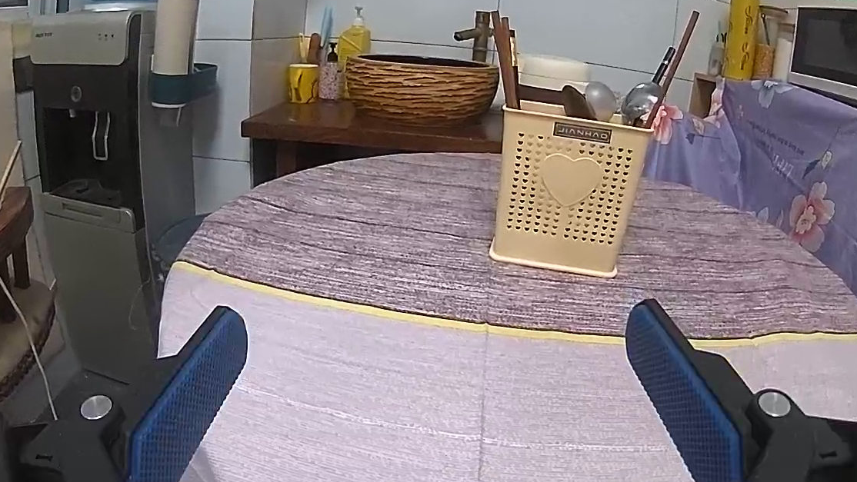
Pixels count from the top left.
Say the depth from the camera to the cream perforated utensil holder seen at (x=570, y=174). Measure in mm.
~428 millimeters
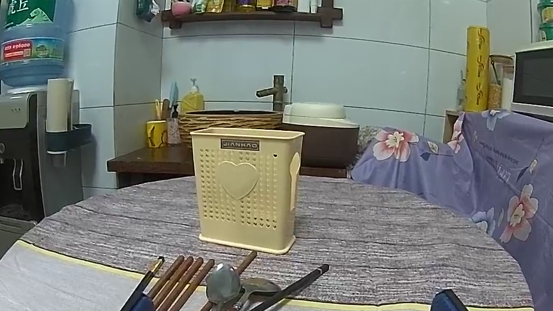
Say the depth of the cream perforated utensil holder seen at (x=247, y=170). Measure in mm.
~428 millimeters
